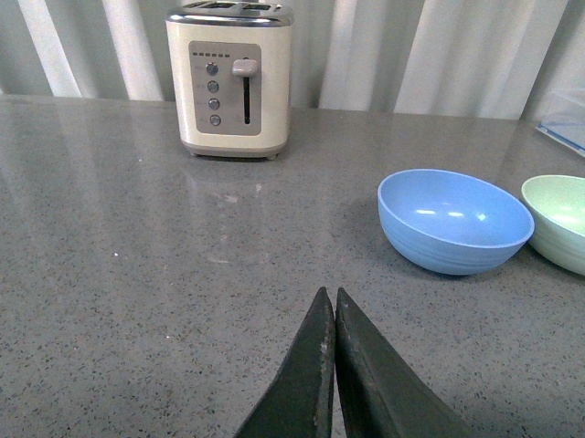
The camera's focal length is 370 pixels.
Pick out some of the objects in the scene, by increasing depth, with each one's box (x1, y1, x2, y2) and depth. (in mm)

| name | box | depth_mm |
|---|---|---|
| blue bowl | [378, 169, 535, 275] | 376 |
| light green bowl | [522, 175, 585, 276] | 392 |
| cream toaster | [166, 1, 293, 159] | 428 |
| clear plastic container | [537, 89, 585, 156] | 655 |
| white curtain | [0, 0, 585, 120] | 702 |

